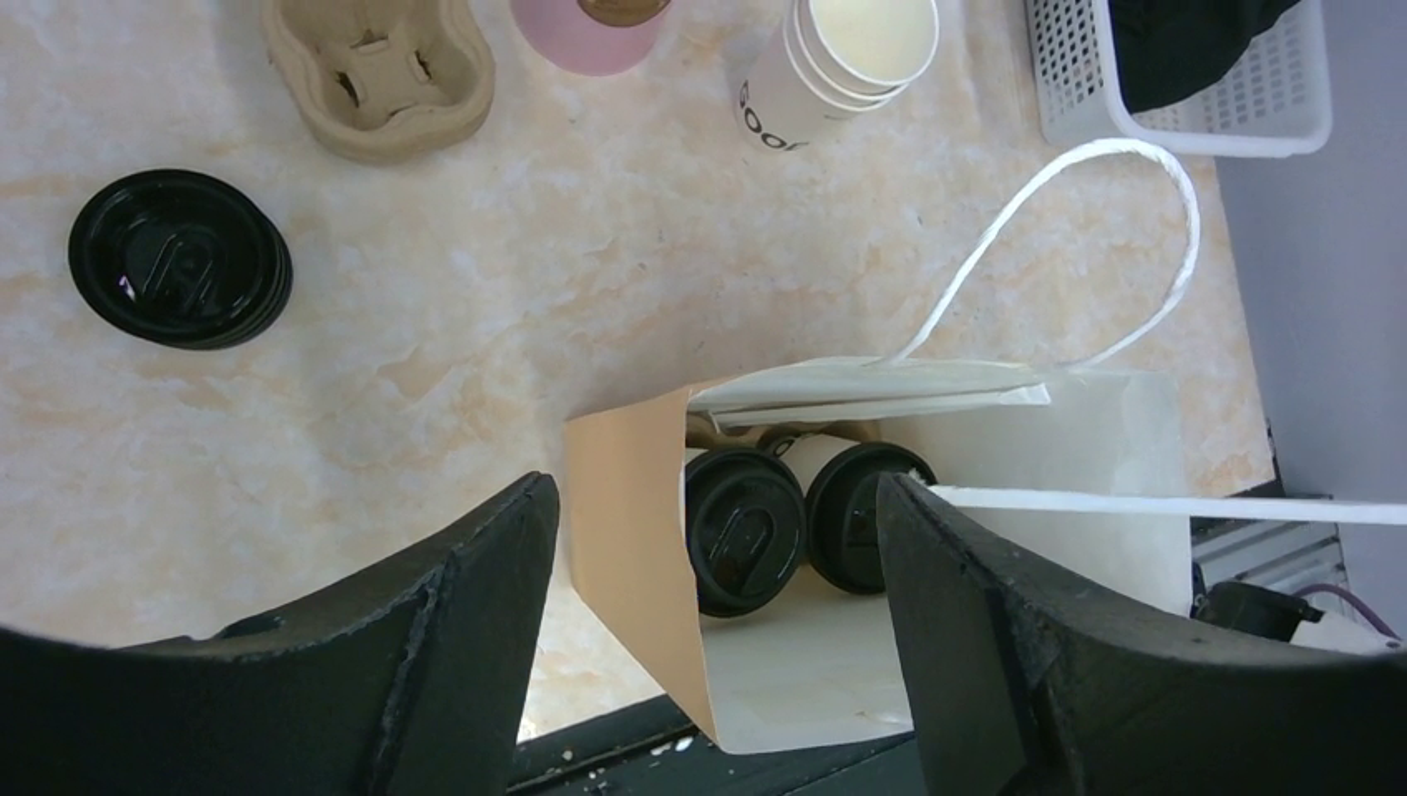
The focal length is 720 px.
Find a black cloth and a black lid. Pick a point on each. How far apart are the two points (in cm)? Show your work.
Black cloth: at (1180, 37), depth ~ 61.2 cm
Black lid: at (178, 252), depth ~ 37.5 cm
Gap in the image plane ~ 72.5 cm
Depth gap = 61.2 - 37.5 = 23.7 cm
Straight-line distance = sqrt(gap in the image plane**2 + depth gap**2) = sqrt(72.5**2 + 23.7**2) = 76.3 cm
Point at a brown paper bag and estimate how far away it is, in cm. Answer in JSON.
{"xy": [783, 680], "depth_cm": 28.8}
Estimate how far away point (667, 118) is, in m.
0.518
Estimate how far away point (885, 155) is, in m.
0.582
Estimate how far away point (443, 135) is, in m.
0.402
